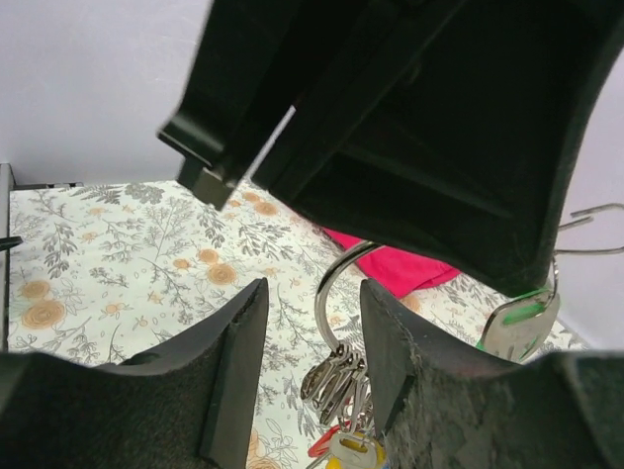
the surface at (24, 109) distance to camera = 57 centimetres
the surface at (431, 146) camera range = 8 centimetres
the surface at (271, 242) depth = 60 centimetres
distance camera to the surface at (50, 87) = 57 centimetres
